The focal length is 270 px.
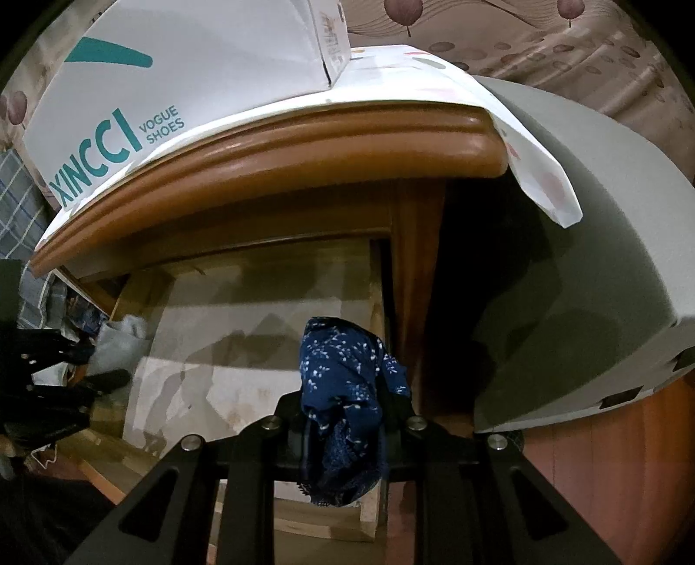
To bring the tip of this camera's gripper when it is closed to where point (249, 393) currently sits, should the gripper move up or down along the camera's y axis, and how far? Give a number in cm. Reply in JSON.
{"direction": "down", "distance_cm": 6.4}

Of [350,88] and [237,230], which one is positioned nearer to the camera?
[350,88]

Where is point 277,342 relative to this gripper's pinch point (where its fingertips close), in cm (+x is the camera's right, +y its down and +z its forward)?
(-7.3, 1.1, 15.6)

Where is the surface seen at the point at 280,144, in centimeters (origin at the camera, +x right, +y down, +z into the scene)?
(-2.3, -5.7, 8.4)

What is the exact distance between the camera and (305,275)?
0.328 meters

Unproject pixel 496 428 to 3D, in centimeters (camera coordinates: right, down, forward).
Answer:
(19.4, 16.3, 26.8)

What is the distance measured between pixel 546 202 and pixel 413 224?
0.253 feet

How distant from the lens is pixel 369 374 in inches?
3.79

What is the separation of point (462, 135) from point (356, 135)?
3.8 centimetres

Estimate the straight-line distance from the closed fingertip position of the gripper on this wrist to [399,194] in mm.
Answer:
96

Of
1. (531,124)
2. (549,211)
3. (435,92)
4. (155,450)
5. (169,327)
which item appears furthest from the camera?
(169,327)

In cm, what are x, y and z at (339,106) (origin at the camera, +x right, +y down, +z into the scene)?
(-0.1, -6.8, 7.6)

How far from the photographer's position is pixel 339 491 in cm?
8.1

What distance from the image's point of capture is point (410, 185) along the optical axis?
0.406ft

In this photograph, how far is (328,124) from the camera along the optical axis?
7.9 cm

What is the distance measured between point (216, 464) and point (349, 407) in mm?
47

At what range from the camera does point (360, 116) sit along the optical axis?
0.252 feet

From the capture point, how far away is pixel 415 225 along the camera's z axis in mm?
147

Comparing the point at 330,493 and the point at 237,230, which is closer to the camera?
the point at 330,493

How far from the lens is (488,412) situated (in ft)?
0.915

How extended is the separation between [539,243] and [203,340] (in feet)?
1.233

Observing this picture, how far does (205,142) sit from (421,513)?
145 mm

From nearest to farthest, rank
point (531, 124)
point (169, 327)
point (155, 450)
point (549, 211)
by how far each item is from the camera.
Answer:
1. point (549, 211)
2. point (531, 124)
3. point (155, 450)
4. point (169, 327)

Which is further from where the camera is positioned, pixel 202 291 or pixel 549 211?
pixel 202 291

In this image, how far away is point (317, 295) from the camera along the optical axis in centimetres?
30.9

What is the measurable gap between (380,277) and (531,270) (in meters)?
0.136

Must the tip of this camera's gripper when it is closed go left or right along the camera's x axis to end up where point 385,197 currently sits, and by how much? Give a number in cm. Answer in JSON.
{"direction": "right", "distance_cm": 2.1}
